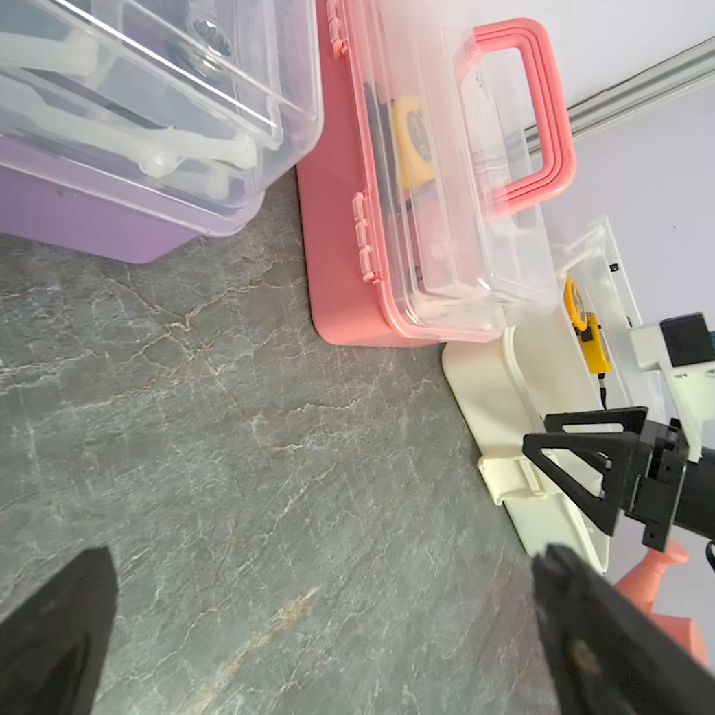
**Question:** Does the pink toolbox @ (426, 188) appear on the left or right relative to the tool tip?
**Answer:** right

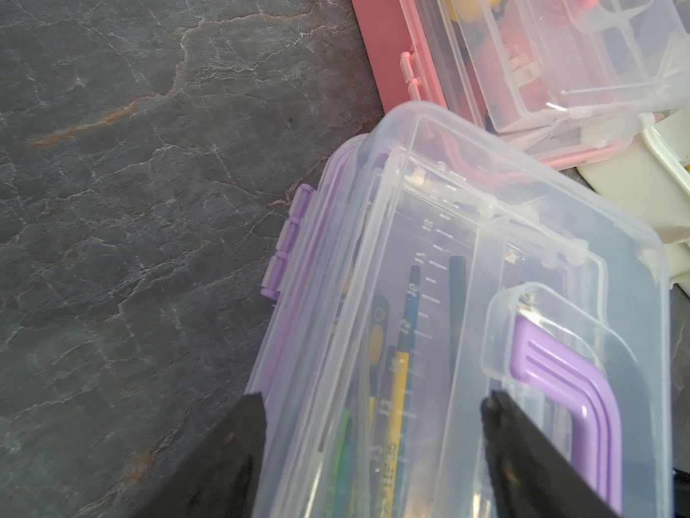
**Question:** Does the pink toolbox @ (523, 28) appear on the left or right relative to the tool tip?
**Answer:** right

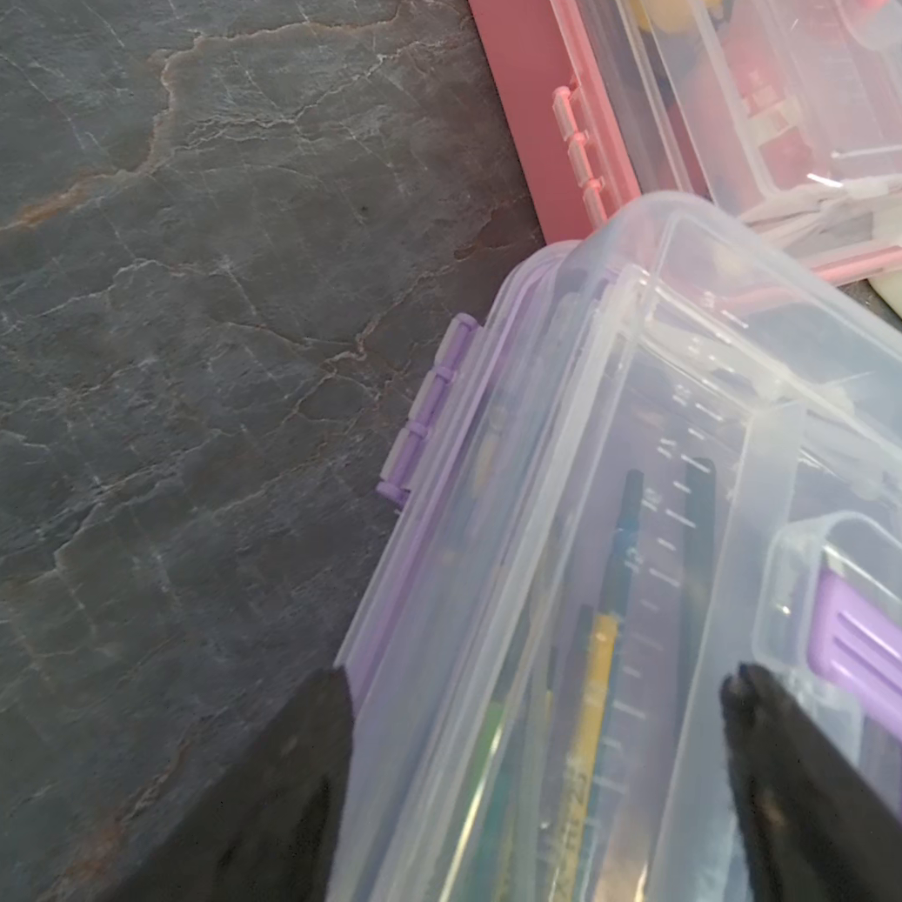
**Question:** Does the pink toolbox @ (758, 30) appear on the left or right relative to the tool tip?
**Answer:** right

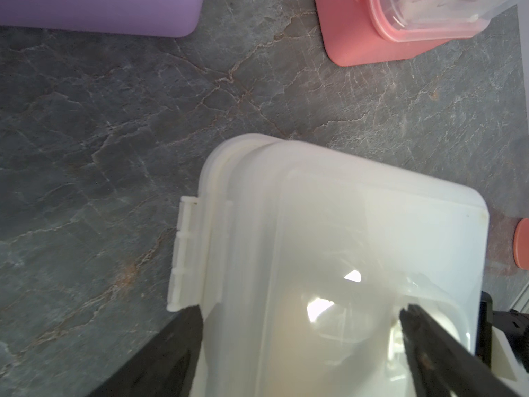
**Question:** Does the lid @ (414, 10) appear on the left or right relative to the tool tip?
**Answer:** right

